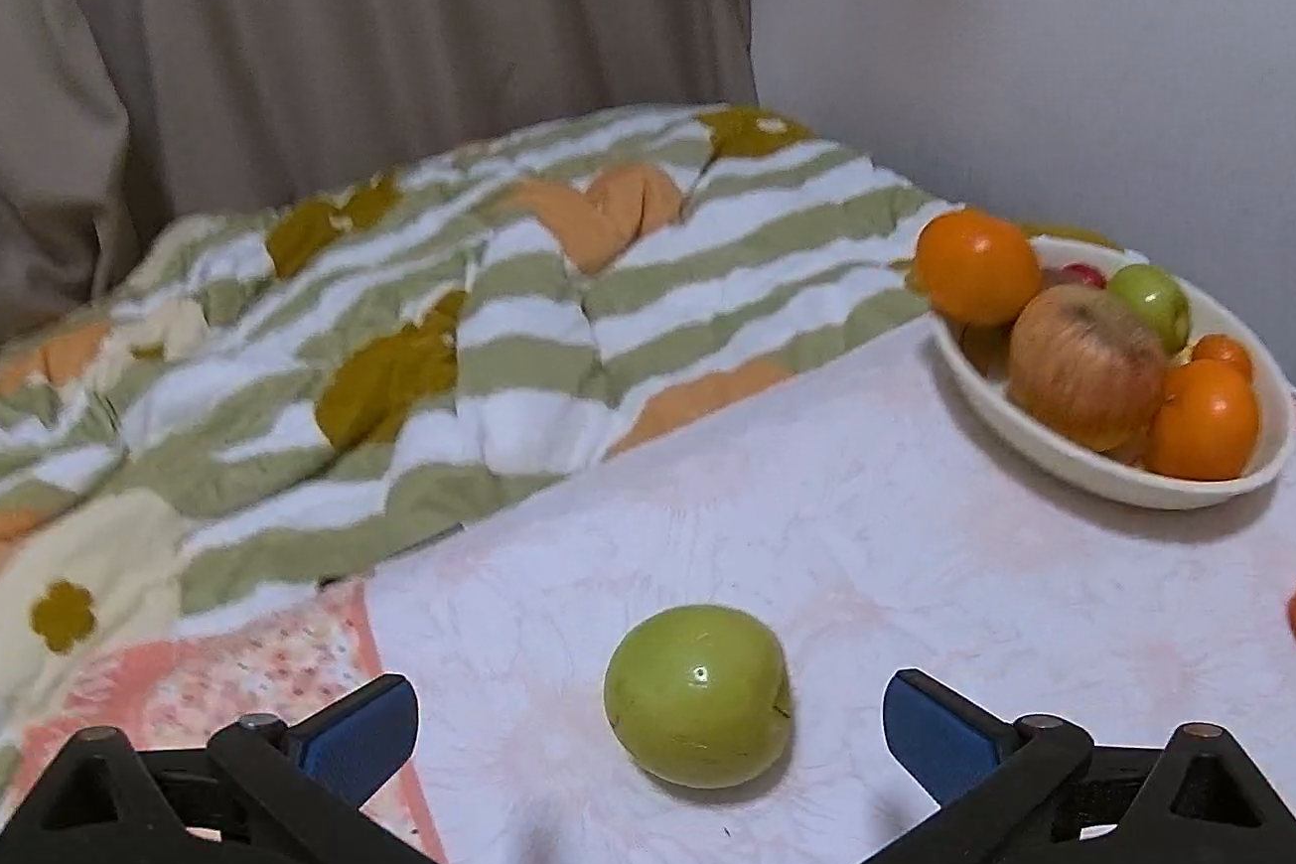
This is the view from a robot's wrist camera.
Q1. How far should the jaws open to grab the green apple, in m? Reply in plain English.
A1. From the image, the width of the green apple is estimated at 0.053 m.

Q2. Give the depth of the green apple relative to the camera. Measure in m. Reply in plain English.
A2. The green apple has a depth from the camera of 0.191 m.

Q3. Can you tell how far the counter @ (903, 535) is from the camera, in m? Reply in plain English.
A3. Measured from the camera, the counter is 0.277 m away.

